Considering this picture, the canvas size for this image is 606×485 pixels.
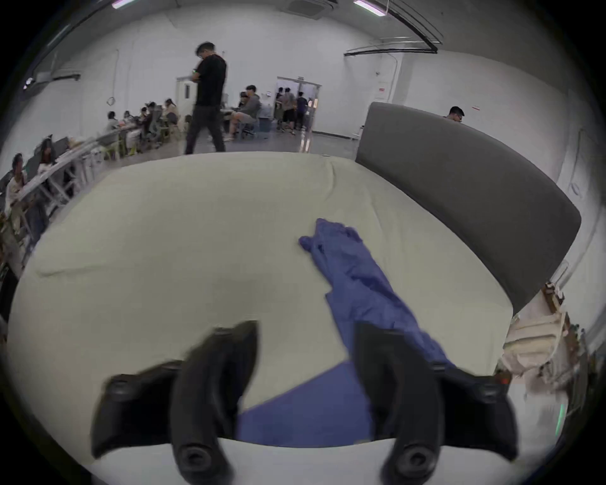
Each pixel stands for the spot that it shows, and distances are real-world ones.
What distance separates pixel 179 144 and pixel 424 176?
15.489ft

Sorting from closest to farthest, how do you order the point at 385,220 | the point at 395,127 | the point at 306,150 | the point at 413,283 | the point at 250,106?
the point at 413,283
the point at 385,220
the point at 395,127
the point at 250,106
the point at 306,150

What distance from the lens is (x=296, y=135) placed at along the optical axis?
5271mm

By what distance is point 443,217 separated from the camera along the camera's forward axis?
72.1 centimetres

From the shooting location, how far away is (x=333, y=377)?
0.22 m

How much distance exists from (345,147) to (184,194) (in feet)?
18.89

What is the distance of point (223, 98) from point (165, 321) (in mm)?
6843

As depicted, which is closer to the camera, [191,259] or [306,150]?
[191,259]

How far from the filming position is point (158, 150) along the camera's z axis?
2.80 m

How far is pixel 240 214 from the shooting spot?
19.18 inches

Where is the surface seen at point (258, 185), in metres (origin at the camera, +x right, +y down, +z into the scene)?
(-0.170, -0.219, 0.650)

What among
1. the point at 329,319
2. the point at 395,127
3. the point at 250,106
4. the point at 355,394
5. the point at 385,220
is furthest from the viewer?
the point at 250,106

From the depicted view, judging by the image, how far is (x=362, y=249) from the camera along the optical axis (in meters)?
0.39

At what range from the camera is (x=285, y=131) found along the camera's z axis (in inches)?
219.36

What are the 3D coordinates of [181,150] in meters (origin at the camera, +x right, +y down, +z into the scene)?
(-2.423, -1.829, 2.721)

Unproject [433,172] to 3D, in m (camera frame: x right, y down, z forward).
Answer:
(0.676, -0.365, 0.730)

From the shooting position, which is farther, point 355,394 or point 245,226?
point 245,226

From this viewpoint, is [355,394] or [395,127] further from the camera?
[395,127]

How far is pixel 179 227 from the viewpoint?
403 mm

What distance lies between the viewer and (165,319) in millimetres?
229

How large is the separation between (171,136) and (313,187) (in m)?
5.40

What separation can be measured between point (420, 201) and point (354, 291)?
2.651 feet

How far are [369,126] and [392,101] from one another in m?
6.90
